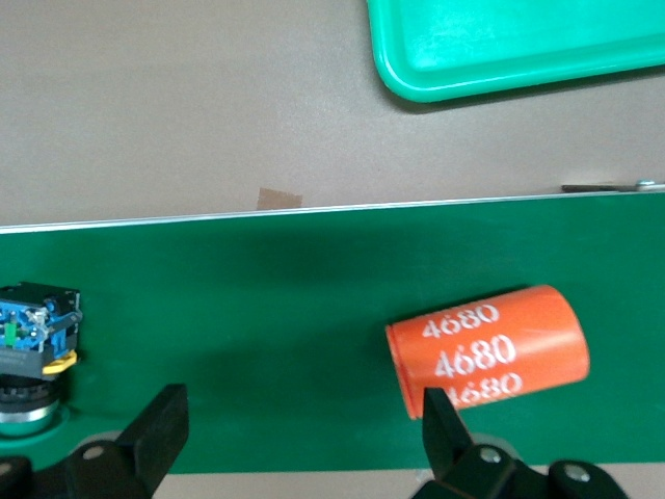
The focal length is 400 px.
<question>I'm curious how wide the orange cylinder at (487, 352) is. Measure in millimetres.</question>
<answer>My estimate is 44 millimetres.</answer>
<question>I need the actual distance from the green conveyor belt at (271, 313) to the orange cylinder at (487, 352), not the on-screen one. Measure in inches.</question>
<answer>That's roughly 4.2 inches.</answer>
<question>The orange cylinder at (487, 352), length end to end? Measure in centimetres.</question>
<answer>Around 8.4 centimetres long.</answer>
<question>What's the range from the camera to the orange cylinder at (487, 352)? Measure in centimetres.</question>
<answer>Around 17.8 centimetres.</answer>
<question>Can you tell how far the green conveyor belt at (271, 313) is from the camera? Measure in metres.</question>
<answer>About 0.210 metres.</answer>
